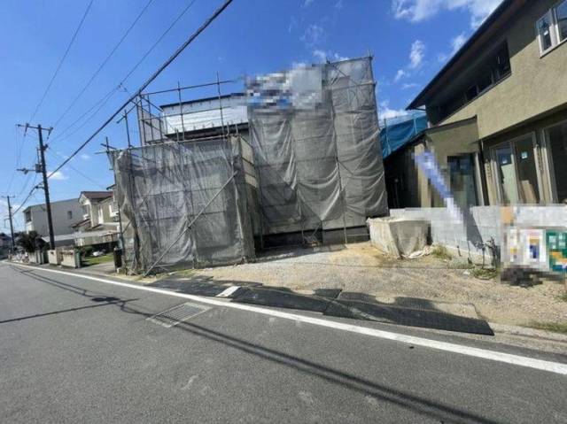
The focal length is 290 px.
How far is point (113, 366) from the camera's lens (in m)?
3.34

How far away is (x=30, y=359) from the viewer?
3.80 meters

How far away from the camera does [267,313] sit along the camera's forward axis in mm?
4684

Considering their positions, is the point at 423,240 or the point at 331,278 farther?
the point at 423,240

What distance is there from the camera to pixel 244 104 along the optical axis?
12469mm

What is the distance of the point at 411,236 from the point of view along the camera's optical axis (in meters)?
7.57

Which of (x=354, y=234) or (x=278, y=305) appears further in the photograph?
(x=354, y=234)

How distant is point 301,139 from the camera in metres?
11.6

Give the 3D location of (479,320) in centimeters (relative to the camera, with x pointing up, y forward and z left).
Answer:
(-140, 369, -253)

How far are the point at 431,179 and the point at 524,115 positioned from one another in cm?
297

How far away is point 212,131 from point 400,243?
1250 cm

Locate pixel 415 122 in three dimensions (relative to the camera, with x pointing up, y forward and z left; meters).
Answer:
(4.76, 15.24, -7.00)

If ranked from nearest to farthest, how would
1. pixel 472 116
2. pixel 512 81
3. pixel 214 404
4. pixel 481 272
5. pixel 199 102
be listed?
pixel 214 404 → pixel 481 272 → pixel 512 81 → pixel 472 116 → pixel 199 102

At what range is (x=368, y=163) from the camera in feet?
36.6

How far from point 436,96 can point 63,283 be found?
15501 mm

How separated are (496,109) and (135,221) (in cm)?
1116

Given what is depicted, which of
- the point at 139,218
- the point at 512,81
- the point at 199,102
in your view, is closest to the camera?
the point at 512,81

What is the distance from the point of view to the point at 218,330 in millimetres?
4137

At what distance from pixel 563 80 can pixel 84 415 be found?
8724 millimetres

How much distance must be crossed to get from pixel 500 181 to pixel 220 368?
844 centimetres

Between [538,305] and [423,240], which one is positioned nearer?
[538,305]

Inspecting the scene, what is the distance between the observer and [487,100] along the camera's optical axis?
7594 mm

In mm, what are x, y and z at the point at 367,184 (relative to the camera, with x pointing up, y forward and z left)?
(1073, 11188, -3271)
